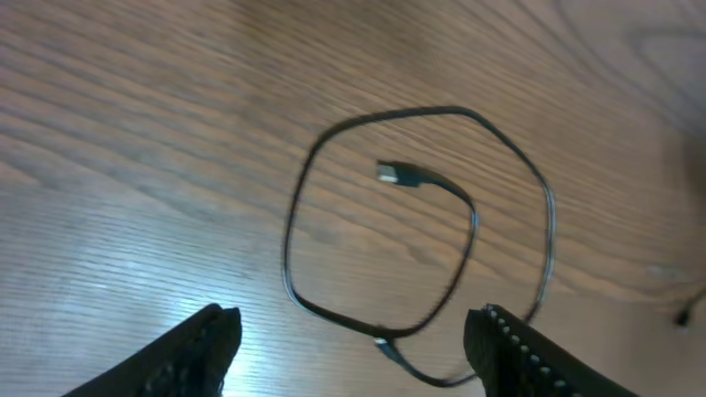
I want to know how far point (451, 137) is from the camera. 28.1 centimeters
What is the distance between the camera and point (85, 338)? 22.1 centimeters
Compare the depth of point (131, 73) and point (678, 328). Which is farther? point (678, 328)
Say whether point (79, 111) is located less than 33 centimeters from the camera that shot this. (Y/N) Y
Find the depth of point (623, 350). 41.6 centimeters
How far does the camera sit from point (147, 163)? 21.4 centimeters
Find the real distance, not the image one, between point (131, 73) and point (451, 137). 21.9 centimeters
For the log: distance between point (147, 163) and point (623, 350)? 52.4 centimeters
